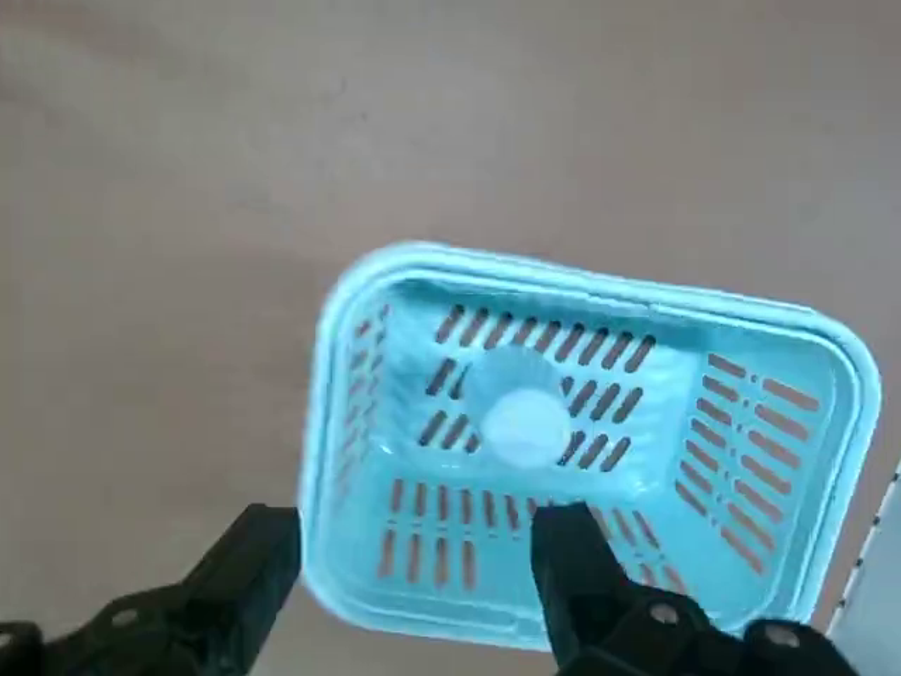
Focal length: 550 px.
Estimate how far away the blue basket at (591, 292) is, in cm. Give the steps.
True span ~ 27.8 cm
Edges: (306, 422), (851, 500)
Span in pixels = sqrt((851 - 306)**2 + (500 - 422)**2) = 551 px
Depth = focal length * true span / span in pixels = 550 * 27.8 / 551 = 27.7 cm
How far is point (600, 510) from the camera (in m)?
0.417
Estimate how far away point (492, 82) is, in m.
0.373
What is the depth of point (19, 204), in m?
0.384
